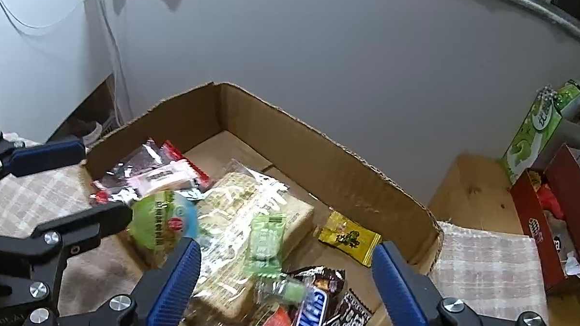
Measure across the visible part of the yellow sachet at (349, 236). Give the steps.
Physical size ≈ 2.5 cm
Opposite edges: (342, 251), (357, 223)
Size in pixels = √((357 - 342)² + (251 - 223)²) = 32 px
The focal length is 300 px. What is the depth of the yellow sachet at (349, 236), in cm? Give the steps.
Depth = focal length · physical size / size in pixels = 300 · 2.5 / 32 = 23.4 cm
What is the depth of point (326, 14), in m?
0.525
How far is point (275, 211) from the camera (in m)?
0.213
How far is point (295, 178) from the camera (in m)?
0.279
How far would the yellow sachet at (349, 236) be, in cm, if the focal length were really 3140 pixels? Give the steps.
Depth = focal length · physical size / size in pixels = 3140 · 2.5 / 32 = 245.3 cm
